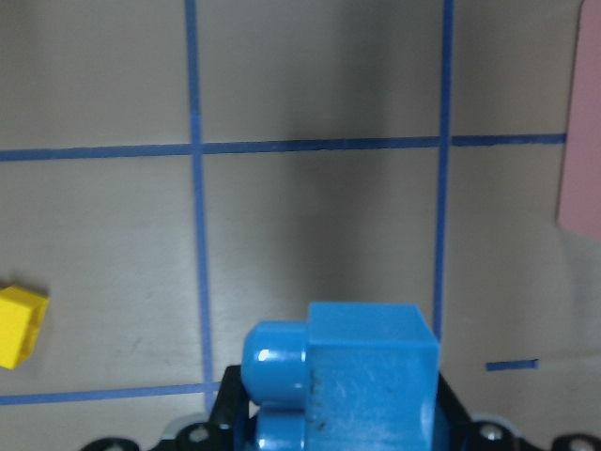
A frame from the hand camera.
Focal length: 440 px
Report the depth value at the spot at pixel (346,189). Reply in plain English. The depth is 42.8 cm.
Report the depth value at the spot at pixel (3,157). Reply in plain English. The depth is 39.8 cm.
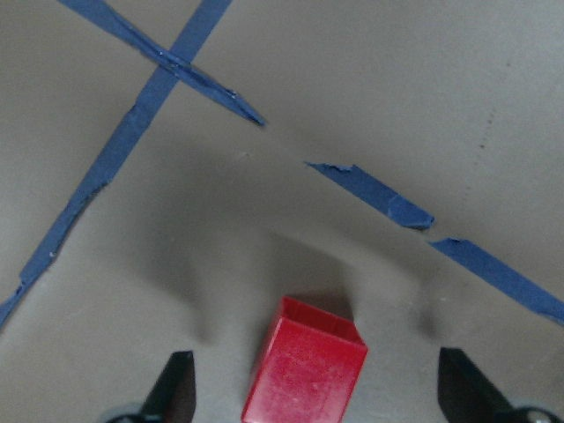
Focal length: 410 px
Report the depth value at the spot at pixel (145,394). Reply in plain English. The depth is 16.5 cm.
Report the depth value at the spot at pixel (323,212). Reply in plain English. The depth is 16.5 cm.
